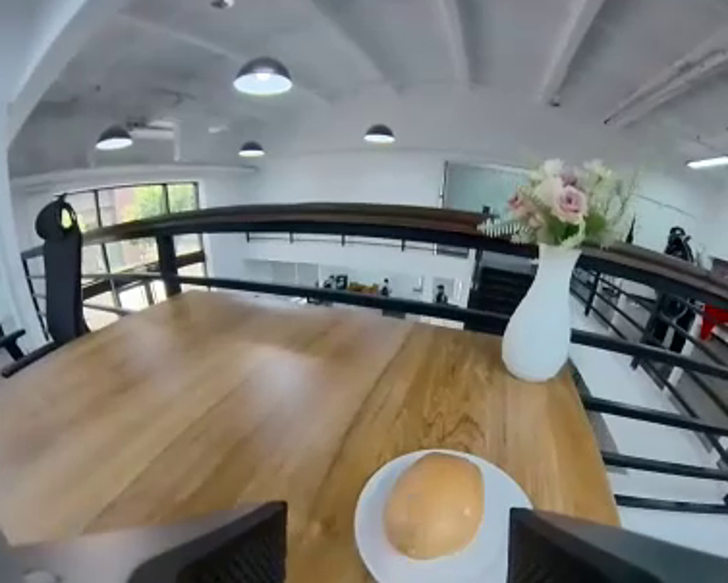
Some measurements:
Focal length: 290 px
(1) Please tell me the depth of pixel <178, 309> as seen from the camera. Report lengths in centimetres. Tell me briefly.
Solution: About 74.9cm from the camera.
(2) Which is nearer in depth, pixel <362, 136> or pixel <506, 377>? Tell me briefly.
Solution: Pixel <506, 377>, by the look of it.
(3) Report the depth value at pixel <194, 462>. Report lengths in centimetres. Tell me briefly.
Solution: I'd say 26.4cm.
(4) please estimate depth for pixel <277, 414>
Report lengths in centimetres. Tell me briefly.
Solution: Somewhere near 34.9cm.
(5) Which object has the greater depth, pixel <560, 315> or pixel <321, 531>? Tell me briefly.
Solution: Pixel <560, 315> is the more distant one.
